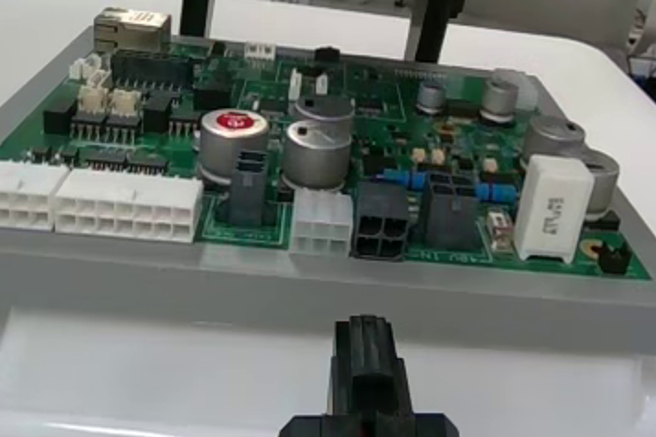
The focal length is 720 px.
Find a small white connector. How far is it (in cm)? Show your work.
Position in the image: (315, 221)
Endpoints: (319, 254), (325, 193)
Size in the image = √((325 - 319)² + (254 - 193)²) = 61 px
Actual size ≈ 1.5 cm
Distance from the camera = focal length × actual size / size in the image = 720 × 1.5 / 61 = 17.7 cm
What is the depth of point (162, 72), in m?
0.259
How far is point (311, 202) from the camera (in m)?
0.175
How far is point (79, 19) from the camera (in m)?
0.755
